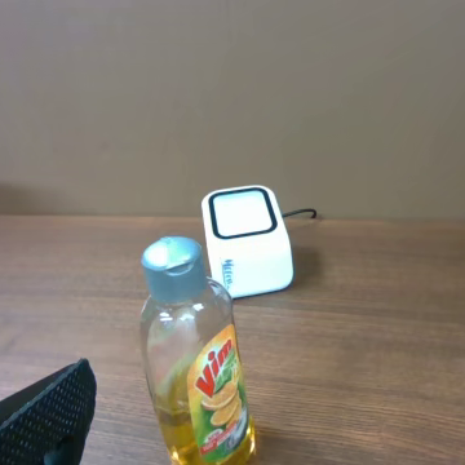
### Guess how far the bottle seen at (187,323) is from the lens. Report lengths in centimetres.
The depth is 23 cm.

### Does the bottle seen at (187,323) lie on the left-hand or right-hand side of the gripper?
Confirmed: left.

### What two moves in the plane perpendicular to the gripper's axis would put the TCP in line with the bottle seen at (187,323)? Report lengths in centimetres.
It's 6 cm left and 7 cm down in the gripper's frame.

